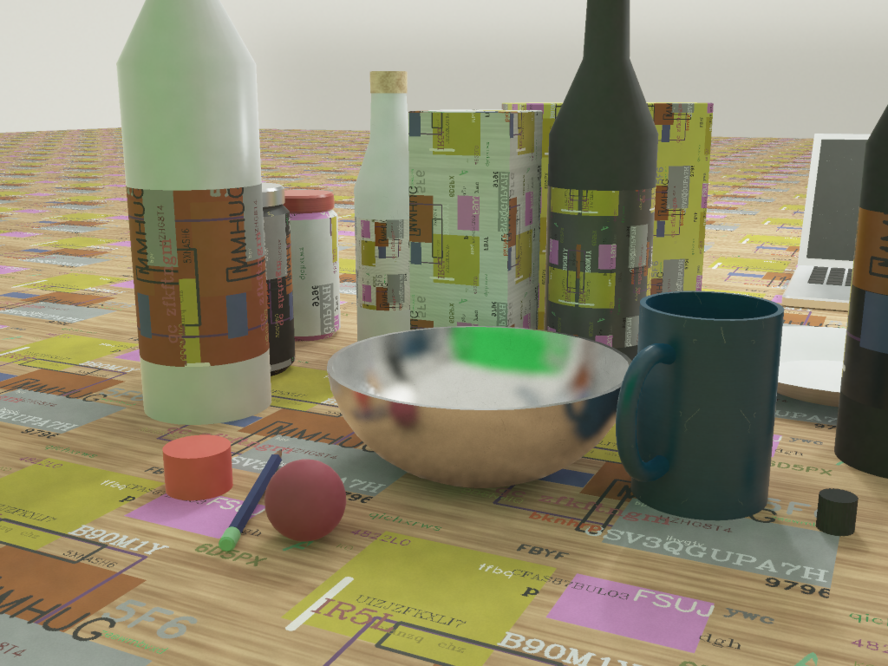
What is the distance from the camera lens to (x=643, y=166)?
0.65 meters

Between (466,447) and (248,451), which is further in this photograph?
(248,451)

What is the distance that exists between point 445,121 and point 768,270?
0.70m

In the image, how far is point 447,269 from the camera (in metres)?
0.66

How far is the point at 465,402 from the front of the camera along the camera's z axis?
62.9 cm

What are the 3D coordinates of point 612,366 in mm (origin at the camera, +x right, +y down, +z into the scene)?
(102, 20, 581)

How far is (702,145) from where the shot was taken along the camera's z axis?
810 mm

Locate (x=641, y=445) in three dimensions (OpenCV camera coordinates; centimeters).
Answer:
(10.5, 6.0, 51.3)

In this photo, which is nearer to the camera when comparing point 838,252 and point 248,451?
point 248,451

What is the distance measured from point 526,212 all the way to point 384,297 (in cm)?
17.4

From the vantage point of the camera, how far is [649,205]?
0.66m

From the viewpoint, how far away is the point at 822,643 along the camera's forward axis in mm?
385

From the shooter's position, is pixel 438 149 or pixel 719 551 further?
pixel 438 149

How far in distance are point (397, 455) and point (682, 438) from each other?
14.8 centimetres

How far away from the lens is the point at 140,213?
61.4 cm

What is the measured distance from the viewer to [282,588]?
427 millimetres

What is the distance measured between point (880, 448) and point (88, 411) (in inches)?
20.07
